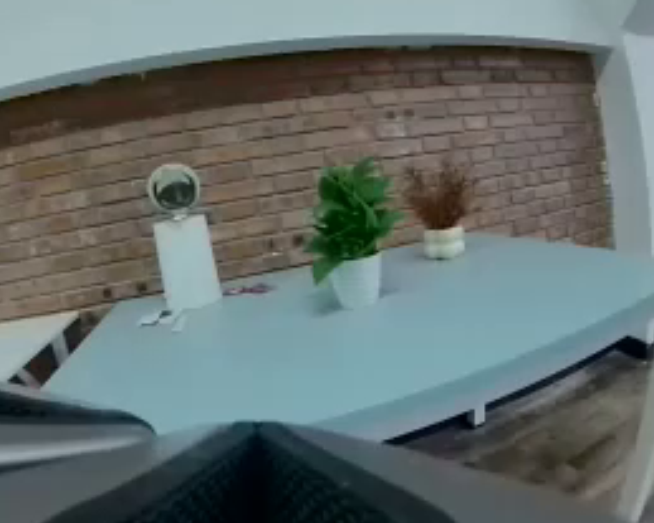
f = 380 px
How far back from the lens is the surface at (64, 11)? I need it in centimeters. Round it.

75 cm

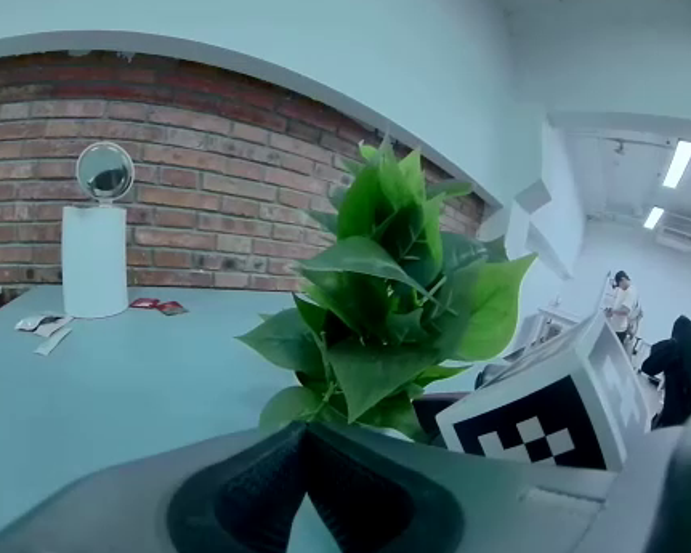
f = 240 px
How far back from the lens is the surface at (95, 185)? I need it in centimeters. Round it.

35 cm

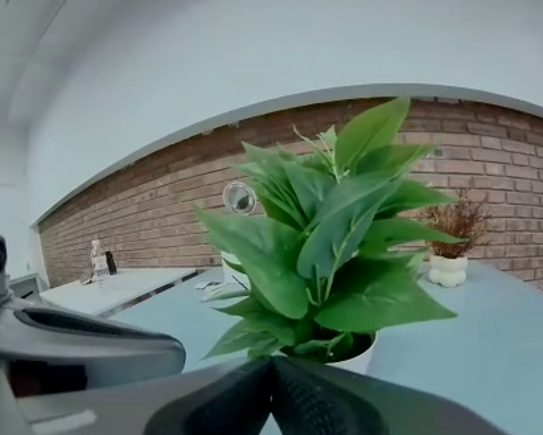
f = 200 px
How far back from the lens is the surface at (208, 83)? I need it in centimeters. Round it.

81 cm

